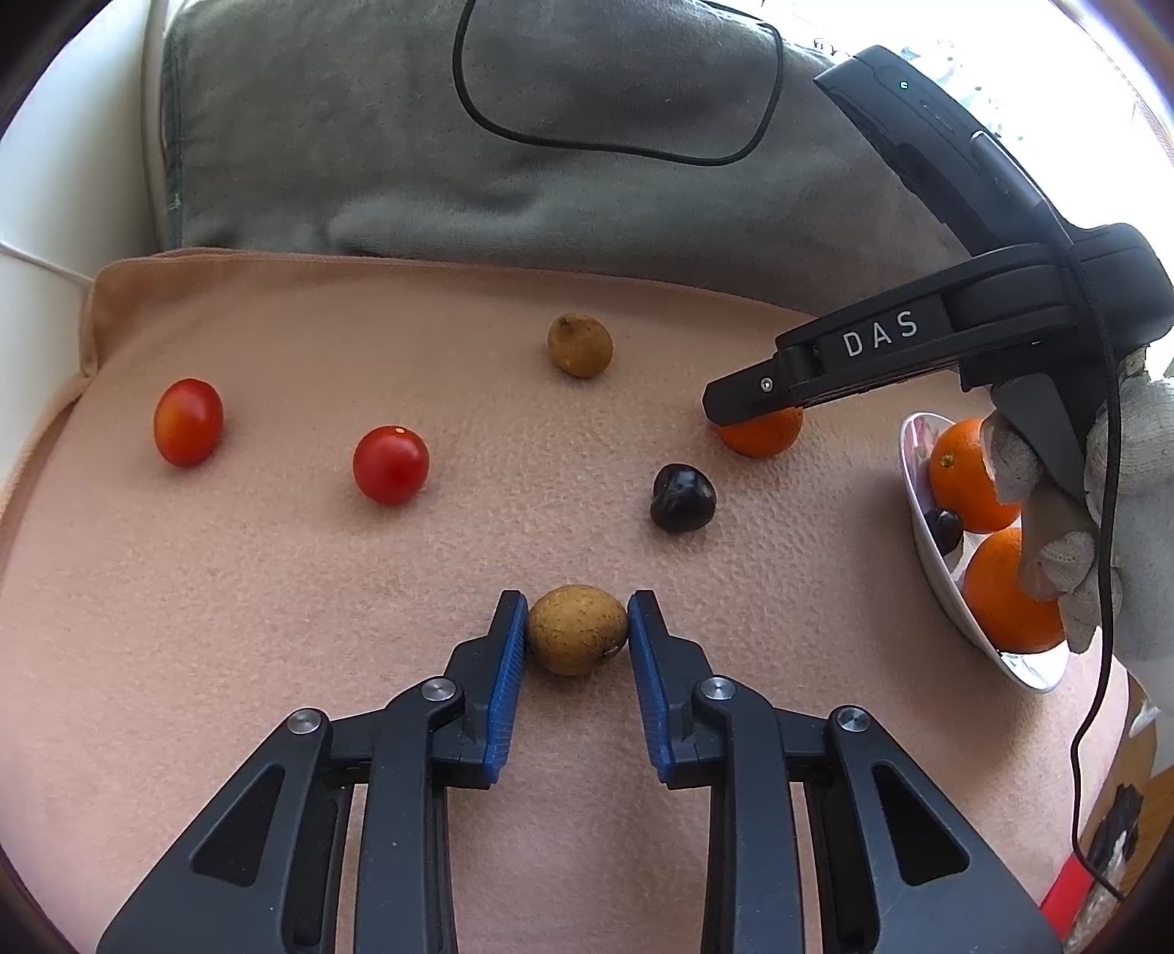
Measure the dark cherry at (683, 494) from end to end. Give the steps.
Physical size ~ 2.3 cm
Opposite edges: (683, 464), (683, 532)
Apparent size = 532 - 464 = 68 px
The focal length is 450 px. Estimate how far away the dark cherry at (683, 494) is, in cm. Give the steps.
Depth = focal length * physical size / apparent size = 450 * 2.3 / 68 = 15.2 cm
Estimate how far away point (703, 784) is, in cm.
6.6
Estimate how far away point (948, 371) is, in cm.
34.0
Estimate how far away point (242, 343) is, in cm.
16.5
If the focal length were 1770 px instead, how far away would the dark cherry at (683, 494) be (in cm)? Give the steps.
Depth = focal length * physical size / apparent size = 1770 * 2.3 / 68 = 59.9 cm
